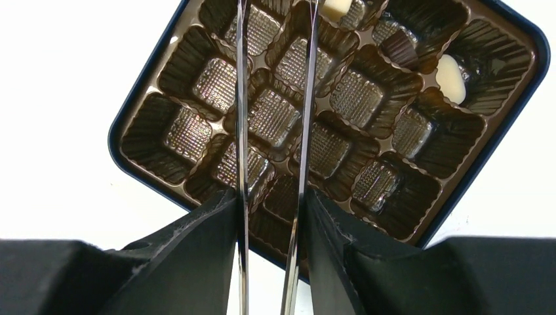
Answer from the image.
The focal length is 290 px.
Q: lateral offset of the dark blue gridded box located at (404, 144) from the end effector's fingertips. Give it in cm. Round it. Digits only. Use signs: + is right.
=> 10
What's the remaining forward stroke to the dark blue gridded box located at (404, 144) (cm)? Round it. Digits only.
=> 6
